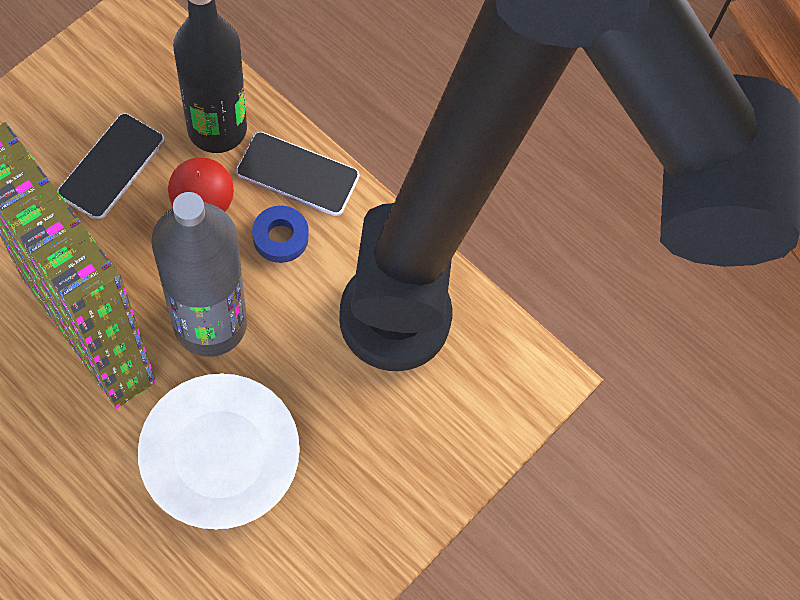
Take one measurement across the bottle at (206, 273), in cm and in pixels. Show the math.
Actual span ≈ 8.4 cm
Opposite edges: (160, 279), (240, 269)
Span in pixels = √((240 − 160)² + (279 − 269)²) = 81 px
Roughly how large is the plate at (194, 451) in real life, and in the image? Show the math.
Actual span ≈ 18.0 cm
Opposite edges: (138, 451), (298, 451)
Span in pixels = 298 − 138 = 160 px
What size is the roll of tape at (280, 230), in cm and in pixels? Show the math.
Actual span ≈ 7.2 cm
Opposite edges: (280, 206), (280, 262)
Span in pixels = 262 − 206 = 56 px
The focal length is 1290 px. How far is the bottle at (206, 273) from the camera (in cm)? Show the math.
Depth = focal length × actual span / span in pixels = 1290 × 8.4 / 81 = 133.8 cm
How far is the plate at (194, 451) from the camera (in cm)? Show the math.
Depth = focal length × actual span / span in pixels = 1290 × 18.0 / 160 = 145.1 cm
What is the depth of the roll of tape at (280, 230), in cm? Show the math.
Depth = focal length × actual span / span in pixels = 1290 × 7.2 / 56 = 165.9 cm
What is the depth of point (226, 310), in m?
1.42
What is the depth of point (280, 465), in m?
1.47
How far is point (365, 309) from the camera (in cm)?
139.2
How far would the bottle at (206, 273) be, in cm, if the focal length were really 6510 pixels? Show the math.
Depth = focal length × actual span / span in pixels = 6510 × 8.4 / 81 = 675.1 cm
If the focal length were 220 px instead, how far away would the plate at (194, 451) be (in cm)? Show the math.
Depth = focal length × actual span / span in pixels = 220 × 18.0 / 160 = 24.8 cm
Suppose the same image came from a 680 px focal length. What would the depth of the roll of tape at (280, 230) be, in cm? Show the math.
Depth = focal length × actual span / span in pixels = 680 × 7.2 / 56 = 87.4 cm
